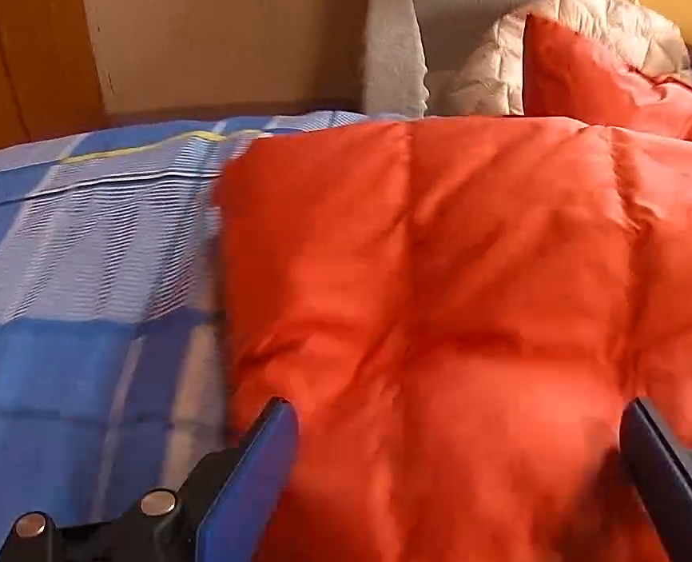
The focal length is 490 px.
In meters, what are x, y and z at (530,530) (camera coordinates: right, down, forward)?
(0.040, 0.058, 0.097)

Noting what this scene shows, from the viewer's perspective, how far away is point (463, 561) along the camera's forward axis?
0.317 ft

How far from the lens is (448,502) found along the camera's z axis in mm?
105

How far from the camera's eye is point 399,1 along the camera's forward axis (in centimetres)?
61.6

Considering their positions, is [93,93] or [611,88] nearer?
[611,88]

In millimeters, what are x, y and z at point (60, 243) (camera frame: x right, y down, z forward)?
(-169, -21, 250)

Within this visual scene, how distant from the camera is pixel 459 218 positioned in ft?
0.459

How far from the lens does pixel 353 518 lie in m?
0.110

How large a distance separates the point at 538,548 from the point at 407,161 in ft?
0.396

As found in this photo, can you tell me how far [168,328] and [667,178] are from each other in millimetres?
201

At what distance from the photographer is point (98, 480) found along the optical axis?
15.6cm

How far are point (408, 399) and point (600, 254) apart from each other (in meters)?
0.067

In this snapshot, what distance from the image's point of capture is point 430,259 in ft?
0.454

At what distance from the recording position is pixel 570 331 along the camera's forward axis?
0.386 ft

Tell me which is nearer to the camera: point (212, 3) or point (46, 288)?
point (46, 288)

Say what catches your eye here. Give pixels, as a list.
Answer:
- blue plaid bedsheet (1, 304)

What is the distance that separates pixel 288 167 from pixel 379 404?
90 millimetres

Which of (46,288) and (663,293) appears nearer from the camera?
(663,293)
